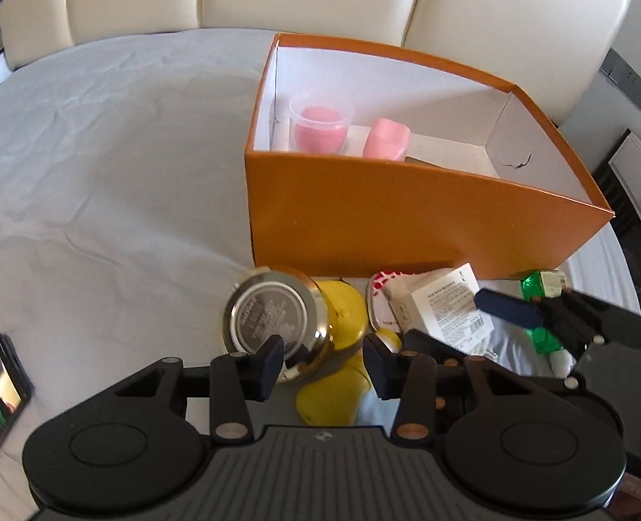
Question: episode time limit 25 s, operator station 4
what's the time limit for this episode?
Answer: The episode time limit is 25 s.

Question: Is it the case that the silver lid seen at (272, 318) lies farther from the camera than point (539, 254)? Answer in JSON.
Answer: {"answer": false}

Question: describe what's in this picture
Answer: A black gripper faces a cluster of small items, including a round tin, yellow objects and a small white box, in front of an open orange box with pink items inside, all on a pale surface.

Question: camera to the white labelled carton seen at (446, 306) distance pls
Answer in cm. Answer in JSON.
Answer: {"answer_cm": 19.0}

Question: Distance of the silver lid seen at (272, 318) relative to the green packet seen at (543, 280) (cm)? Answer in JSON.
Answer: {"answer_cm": 23.6}

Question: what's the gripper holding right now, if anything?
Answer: nothing clearly held

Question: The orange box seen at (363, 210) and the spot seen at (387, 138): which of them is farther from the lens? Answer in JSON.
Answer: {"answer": "spot seen at (387, 138)"}

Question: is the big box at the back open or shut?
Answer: open at the top

